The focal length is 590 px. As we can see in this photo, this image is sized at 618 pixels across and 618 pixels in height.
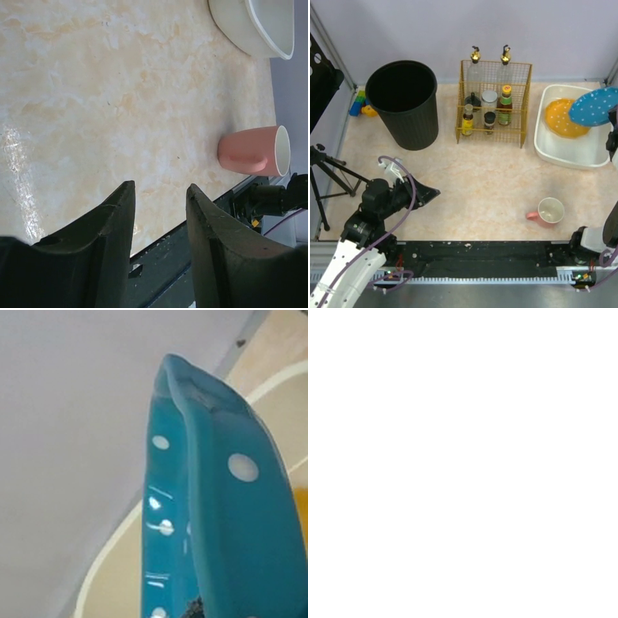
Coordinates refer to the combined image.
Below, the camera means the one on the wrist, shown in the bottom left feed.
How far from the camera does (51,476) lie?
0.54 meters

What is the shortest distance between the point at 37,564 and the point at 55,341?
0.700 feet

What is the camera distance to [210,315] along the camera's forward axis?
1.719ft

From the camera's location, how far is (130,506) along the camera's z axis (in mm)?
592

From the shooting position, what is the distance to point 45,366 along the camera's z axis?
1.621 feet

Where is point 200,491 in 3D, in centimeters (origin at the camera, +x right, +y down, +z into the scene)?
(0.9, 0.5, 11.7)

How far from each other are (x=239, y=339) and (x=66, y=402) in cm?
16.2

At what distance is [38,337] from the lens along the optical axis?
0.48m

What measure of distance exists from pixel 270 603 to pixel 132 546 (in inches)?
12.45

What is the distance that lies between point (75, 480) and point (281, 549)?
451mm

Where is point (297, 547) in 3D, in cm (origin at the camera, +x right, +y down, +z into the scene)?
(2.9, 1.7, 11.5)

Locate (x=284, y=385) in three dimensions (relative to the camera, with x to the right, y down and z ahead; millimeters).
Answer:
(78, -47, 349)

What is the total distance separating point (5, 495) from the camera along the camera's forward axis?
21.11 inches

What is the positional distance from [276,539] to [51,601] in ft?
1.72

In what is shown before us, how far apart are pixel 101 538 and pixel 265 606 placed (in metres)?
0.50

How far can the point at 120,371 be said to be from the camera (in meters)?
0.52

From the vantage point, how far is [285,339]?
18.58 inches

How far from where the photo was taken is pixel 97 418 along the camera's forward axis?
0.53 m
